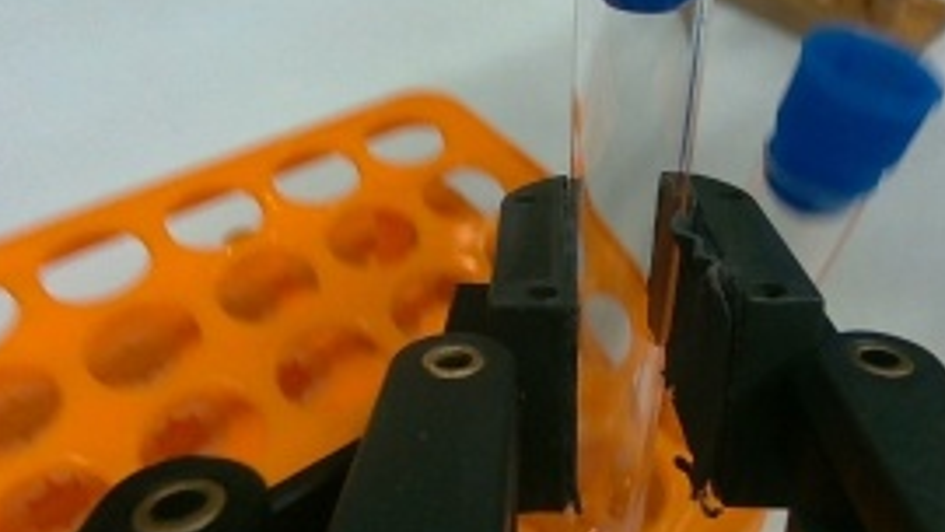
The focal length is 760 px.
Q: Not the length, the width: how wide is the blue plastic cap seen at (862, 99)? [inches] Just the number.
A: 0.6
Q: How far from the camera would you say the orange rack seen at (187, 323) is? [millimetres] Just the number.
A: 134
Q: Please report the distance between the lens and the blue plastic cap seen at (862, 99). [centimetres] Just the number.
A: 8.2
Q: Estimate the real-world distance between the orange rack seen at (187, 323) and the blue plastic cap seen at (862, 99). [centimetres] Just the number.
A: 11.5
